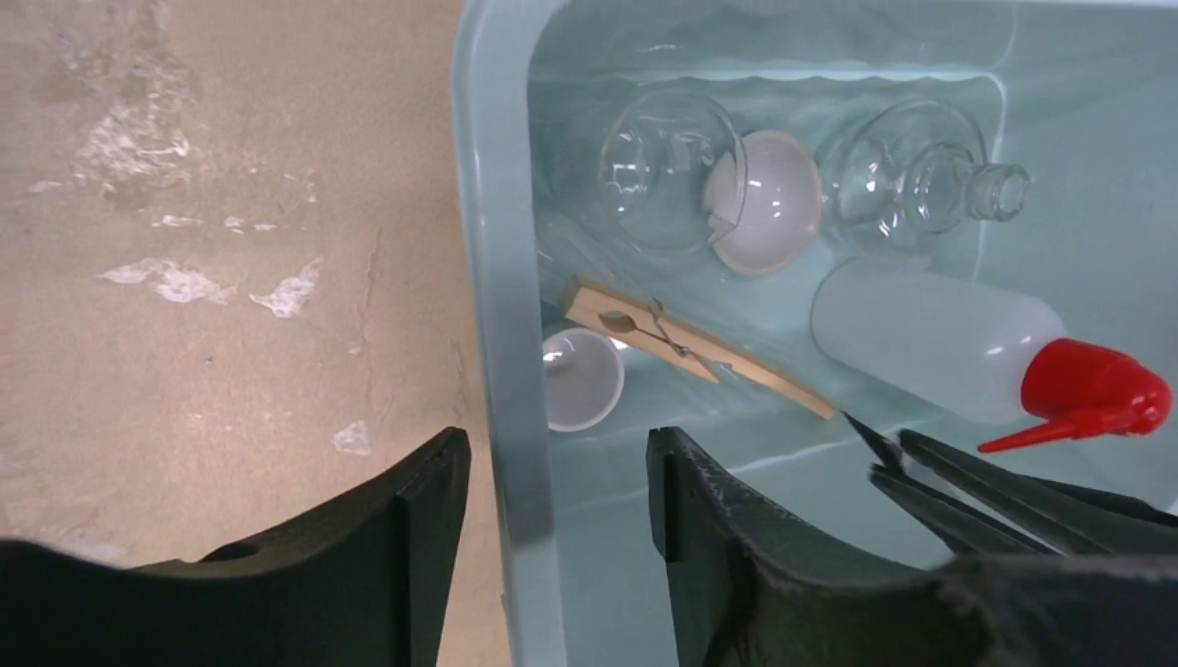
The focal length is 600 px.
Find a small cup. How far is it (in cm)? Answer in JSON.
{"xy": [582, 357], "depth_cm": 25.0}
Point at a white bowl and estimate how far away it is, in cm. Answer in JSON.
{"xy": [778, 216], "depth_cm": 28.4}
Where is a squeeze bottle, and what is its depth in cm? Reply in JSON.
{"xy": [963, 341], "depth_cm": 25.1}
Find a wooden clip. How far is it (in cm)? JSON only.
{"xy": [631, 320], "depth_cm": 25.4}
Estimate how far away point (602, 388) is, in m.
0.257
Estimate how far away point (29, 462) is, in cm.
22.6
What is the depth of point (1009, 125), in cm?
28.5
